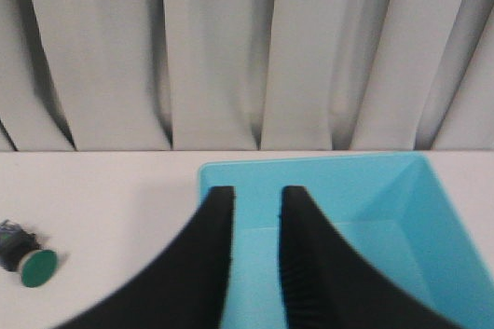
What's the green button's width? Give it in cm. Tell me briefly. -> Best guess: 3.2 cm.
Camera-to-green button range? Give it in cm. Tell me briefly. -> 45.8 cm from the camera.
